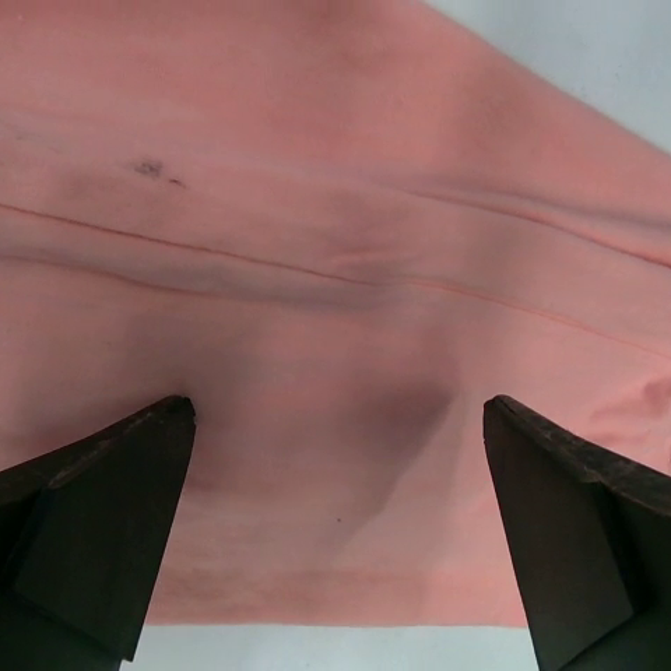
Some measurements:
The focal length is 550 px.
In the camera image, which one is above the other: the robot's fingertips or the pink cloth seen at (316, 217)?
The pink cloth seen at (316, 217)
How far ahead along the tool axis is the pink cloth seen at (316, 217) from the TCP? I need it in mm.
39 mm
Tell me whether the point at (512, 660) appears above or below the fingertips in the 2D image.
Below
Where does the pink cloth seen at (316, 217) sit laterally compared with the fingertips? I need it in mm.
Left by 4 mm
